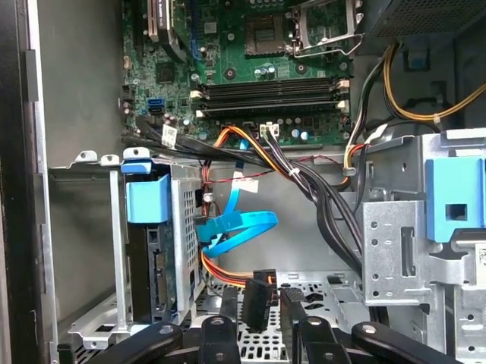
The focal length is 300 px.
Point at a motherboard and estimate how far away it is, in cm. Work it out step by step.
Pixel: (209, 64)
Opposite edges: (125, 73), (351, 73)
Apparent span = 351 - 125 = 226 px
Actual span ≈ 24.3 cm
Distance from the camera = focal length × actual span / apparent span = 300 × 24.3 / 226 = 32.3 cm
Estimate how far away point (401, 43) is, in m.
0.288
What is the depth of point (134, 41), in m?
0.329
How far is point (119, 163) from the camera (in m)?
0.190
